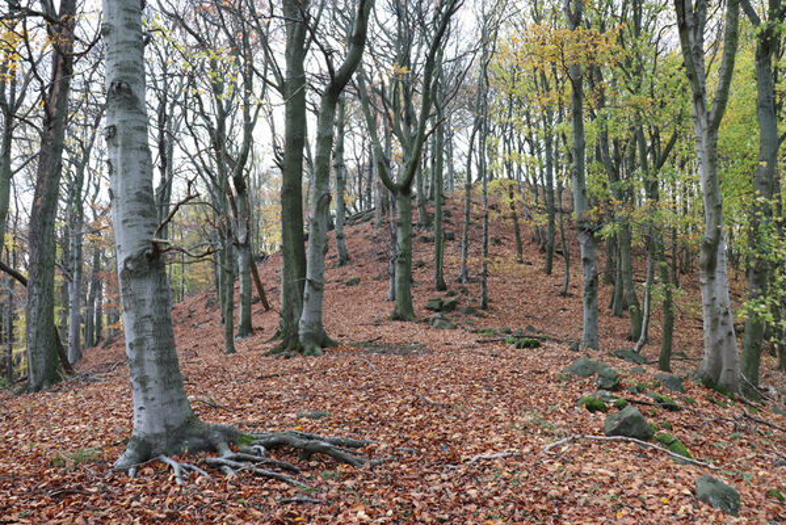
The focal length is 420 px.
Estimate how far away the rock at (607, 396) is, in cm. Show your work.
Edge pixels: (594, 392), (615, 400)
Real size ≈ 33.2 cm
Apparent size = √((615 − 594)² + (400 − 392)²) = 22 px
Distance from the camera = focal length × real size / apparent size = 420 × 33.2 / 22 = 633.8 cm
